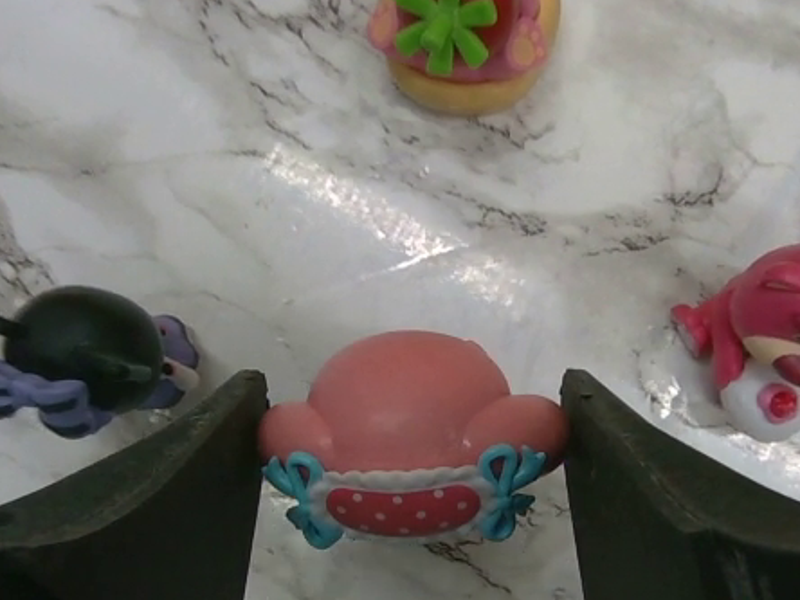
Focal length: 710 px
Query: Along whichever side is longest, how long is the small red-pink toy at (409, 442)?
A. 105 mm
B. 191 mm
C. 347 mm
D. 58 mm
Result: D
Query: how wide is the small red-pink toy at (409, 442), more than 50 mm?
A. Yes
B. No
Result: B
